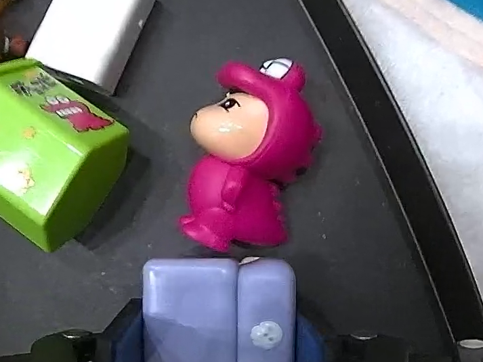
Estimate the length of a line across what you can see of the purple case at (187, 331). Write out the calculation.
Actual size: about 2.3 cm
Endpoints: (144, 331), (235, 332)
Size in pixels = sqrt((235 - 144)^2 + (332 - 331)^2) = 91 px
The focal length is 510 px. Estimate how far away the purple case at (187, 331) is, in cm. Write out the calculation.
Distance = focal length * actual size / size in pixels = 510 * 2.3 / 91 = 12.9 cm
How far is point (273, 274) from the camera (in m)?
0.123
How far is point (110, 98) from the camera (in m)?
0.190
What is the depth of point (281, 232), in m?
0.169
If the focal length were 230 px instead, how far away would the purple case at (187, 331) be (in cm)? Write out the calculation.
Distance = focal length * actual size / size in pixels = 230 * 2.3 / 91 = 5.8 cm
